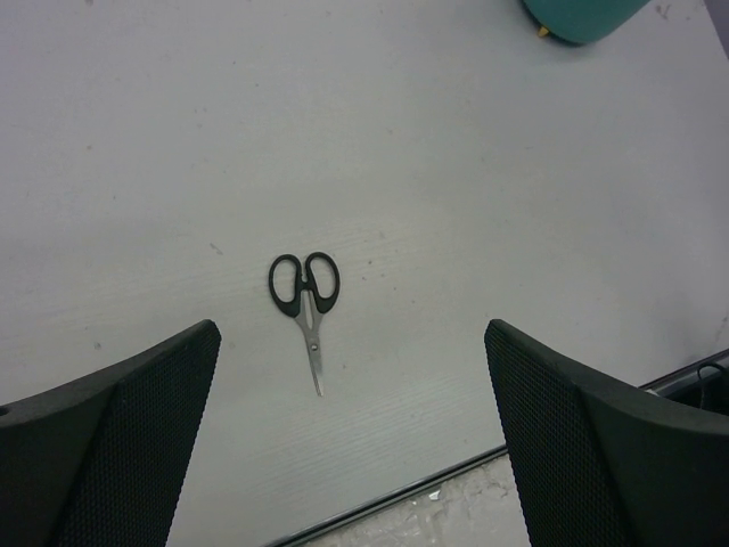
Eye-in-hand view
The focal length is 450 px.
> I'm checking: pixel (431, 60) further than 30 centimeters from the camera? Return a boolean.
True
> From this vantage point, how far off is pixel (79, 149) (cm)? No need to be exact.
34 centimeters
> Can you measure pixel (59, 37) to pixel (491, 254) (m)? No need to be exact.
0.41 meters
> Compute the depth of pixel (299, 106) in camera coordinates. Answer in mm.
402 millimeters
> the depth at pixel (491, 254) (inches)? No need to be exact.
17 inches
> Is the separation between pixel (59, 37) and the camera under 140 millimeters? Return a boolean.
False
